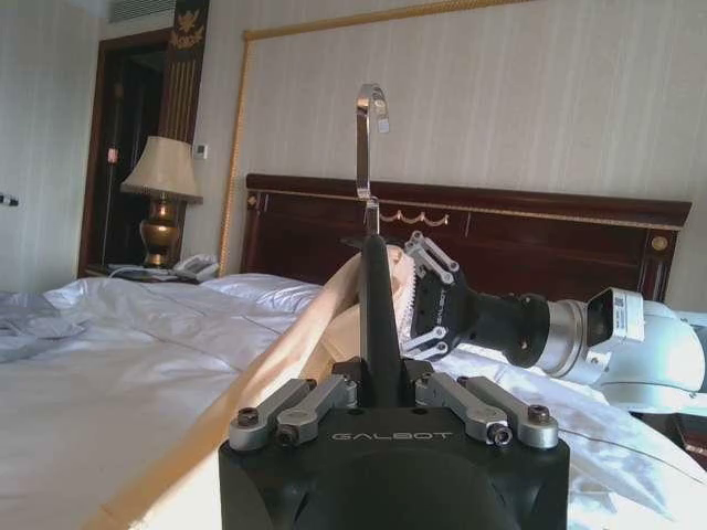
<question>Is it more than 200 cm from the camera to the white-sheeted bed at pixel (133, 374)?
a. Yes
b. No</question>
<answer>b</answer>
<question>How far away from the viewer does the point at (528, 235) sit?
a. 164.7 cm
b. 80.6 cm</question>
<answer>a</answer>
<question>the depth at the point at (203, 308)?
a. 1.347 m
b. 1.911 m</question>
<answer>a</answer>
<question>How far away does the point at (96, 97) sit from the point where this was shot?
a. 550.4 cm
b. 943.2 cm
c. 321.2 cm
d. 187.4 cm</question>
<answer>c</answer>
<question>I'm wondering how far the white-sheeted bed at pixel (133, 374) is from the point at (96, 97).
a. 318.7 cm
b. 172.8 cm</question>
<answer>a</answer>
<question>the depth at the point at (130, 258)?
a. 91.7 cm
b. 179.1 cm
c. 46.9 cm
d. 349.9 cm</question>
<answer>d</answer>
